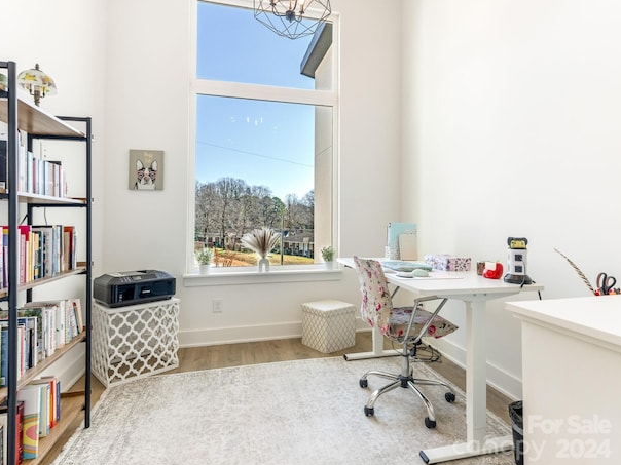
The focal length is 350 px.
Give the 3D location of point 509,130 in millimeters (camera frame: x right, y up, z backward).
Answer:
(1261, 646, -2208)

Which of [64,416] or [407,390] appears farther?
[407,390]

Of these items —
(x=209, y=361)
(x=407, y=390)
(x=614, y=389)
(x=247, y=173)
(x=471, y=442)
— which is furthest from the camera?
(x=247, y=173)

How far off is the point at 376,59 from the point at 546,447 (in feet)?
11.3

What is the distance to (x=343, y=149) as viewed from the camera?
11.1ft

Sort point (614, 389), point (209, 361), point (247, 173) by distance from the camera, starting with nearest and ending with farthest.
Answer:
point (614, 389)
point (209, 361)
point (247, 173)

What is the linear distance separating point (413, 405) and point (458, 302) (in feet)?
3.20

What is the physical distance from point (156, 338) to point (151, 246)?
80 centimetres

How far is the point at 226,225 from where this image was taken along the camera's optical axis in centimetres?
326

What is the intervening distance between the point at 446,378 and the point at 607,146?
1.70 metres

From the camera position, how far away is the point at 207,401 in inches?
82.0

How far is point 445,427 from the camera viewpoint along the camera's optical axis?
1.86 m

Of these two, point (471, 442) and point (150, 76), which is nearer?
point (471, 442)

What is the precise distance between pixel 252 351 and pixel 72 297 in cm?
139

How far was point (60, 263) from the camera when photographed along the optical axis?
65.2 inches

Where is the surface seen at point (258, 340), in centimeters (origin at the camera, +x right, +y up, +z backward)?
(-47, -98, -316)

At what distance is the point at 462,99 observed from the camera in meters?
2.64

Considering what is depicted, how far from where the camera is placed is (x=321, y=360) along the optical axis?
2.71 meters

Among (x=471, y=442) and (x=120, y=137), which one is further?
(x=120, y=137)

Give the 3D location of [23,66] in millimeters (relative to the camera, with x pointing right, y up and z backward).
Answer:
(-1486, 861, -1758)

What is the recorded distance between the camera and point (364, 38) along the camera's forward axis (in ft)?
11.2

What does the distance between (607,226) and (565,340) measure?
3.93 ft

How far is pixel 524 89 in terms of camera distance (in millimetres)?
2101
